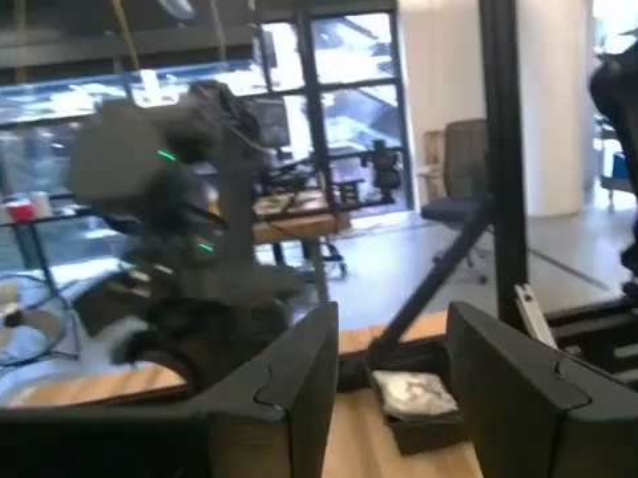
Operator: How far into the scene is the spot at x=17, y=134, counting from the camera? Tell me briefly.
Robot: From the viewpoint of this photo, the spot at x=17, y=134 is 4.17 m away.
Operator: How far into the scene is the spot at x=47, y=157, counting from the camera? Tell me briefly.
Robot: From the viewpoint of this photo, the spot at x=47, y=157 is 4.20 m away.
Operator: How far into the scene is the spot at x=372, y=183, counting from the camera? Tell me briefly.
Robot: From the viewpoint of this photo, the spot at x=372, y=183 is 2.00 m away.
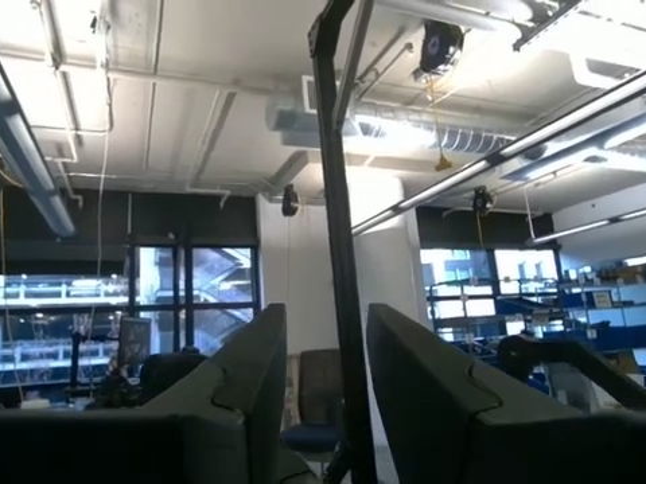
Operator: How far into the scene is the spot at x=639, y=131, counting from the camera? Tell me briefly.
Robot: From the viewpoint of this photo, the spot at x=639, y=131 is 3.53 m away.
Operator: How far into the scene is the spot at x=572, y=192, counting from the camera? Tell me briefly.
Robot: From the viewpoint of this photo, the spot at x=572, y=192 is 5.31 m away.
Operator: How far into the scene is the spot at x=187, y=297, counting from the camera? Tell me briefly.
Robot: From the viewpoint of this photo, the spot at x=187, y=297 is 4.48 m away.
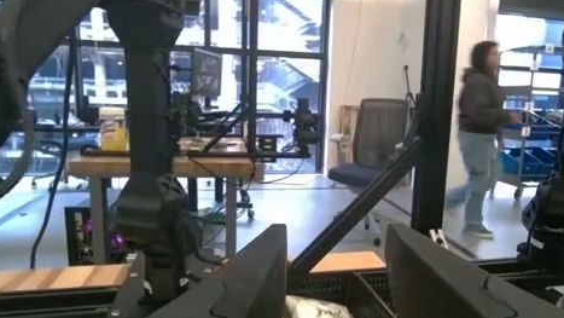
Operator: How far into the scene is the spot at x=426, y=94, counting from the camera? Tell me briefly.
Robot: From the viewpoint of this photo, the spot at x=426, y=94 is 0.51 m away.
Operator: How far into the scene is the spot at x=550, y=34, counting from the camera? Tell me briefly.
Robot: From the viewpoint of this photo, the spot at x=550, y=34 is 4.55 m away.
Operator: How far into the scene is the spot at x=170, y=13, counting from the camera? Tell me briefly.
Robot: From the viewpoint of this photo, the spot at x=170, y=13 is 0.45 m away.
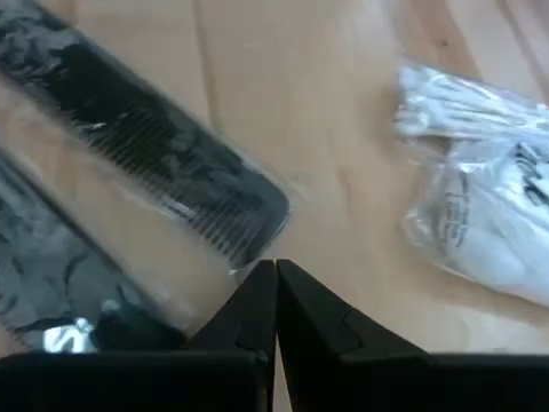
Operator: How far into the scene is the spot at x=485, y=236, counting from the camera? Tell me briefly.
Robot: From the viewpoint of this photo, the spot at x=485, y=236 is 0.12 m away.
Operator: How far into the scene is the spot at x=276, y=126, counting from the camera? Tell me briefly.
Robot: From the viewpoint of this photo, the spot at x=276, y=126 is 0.14 m away.
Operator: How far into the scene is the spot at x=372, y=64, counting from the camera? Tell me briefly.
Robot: From the viewpoint of this photo, the spot at x=372, y=64 is 0.17 m away.
